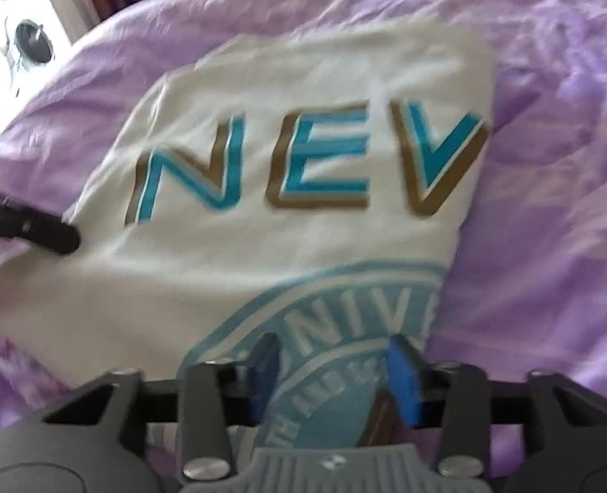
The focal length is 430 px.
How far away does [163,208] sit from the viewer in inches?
8.58

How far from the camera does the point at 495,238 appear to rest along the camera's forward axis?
0.20m

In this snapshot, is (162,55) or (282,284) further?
(162,55)

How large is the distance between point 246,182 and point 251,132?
44 millimetres

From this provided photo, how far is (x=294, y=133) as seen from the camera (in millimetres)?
246

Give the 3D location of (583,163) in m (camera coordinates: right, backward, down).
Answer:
(0.165, -0.215, -0.049)

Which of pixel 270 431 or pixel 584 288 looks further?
pixel 584 288

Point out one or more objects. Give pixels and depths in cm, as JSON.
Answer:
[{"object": "white appliance", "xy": [29, 37], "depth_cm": 165.4}]

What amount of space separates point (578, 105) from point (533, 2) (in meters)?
0.17

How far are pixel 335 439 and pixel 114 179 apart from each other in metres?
0.19

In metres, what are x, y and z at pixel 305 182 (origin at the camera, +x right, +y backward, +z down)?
(0.001, -0.221, -0.033)

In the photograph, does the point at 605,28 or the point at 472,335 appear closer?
the point at 472,335

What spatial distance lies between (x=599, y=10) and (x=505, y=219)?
29.7 centimetres

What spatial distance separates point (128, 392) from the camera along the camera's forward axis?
8.0cm

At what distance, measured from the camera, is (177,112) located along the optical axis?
0.30 meters

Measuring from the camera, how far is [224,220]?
21.2 centimetres

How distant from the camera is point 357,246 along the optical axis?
191mm

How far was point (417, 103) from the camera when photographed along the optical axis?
238 mm
